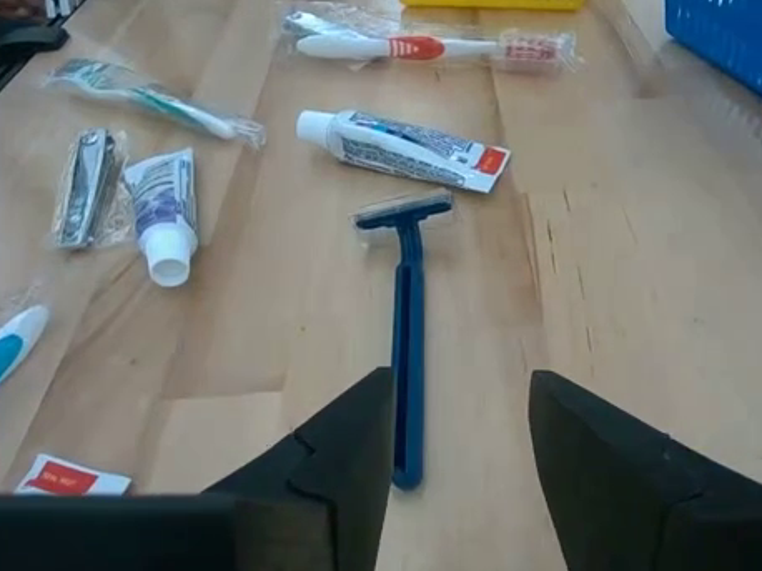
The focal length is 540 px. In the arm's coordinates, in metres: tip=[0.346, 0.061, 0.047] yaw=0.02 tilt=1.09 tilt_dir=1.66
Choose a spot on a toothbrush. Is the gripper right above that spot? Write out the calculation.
Toothbrush: pixel (0, 353)
Going straight down, the gripper lands at: (487, 503)
Offset right in the image ≈ -0.179 m
Offset up in the image ≈ 0.059 m
Image right, in the arm's axes = (cos(yaw), sin(yaw)) = (cos(0.02), sin(0.02)) = (1.000, 0.020)
Image up, in the arm's axes = (-sin(yaw), cos(yaw)) = (-0.020, 1.000)
Move = offset right × image right + offset up × image up = -0.179 × (1.000, 0.020) + 0.059 × (-0.020, 1.000) = (-0.180, 0.055) m
Target = tip + move = (0.346, 0.061) + (-0.180, 0.055) = (0.166, 0.116) m
Distance to move = √((-0.180)² + 0.055²) = 0.188 m
Lined up (within 0.02 m)? 0.188 ≥ 0.02, so no
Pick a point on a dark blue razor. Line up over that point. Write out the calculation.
Dark blue razor: pixel (400, 217)
Going straight down, the gripper lands at: (487, 503)
Offset right in the image ≈ -0.027 m
Offset up in the image ≈ 0.110 m
Image right, in the arm's axes = (cos(yaw), sin(yaw)) = (cos(0.02), sin(0.02)) = (1.000, 0.020)
Image up, in the arm's axes = (-sin(yaw), cos(yaw)) = (-0.020, 1.000)
Move = offset right × image right + offset up × image up = -0.027 × (1.000, 0.020) + 0.110 × (-0.020, 1.000) = (-0.029, 0.109) m
Target = tip + move = (0.346, 0.061) + (-0.029, 0.109) = (0.317, 0.170) m
Distance to move = √((-0.029)² + 0.109²) = 0.113 m
Lined up before moving (within 0.02 m)? 0.113 ≥ 0.02, so no
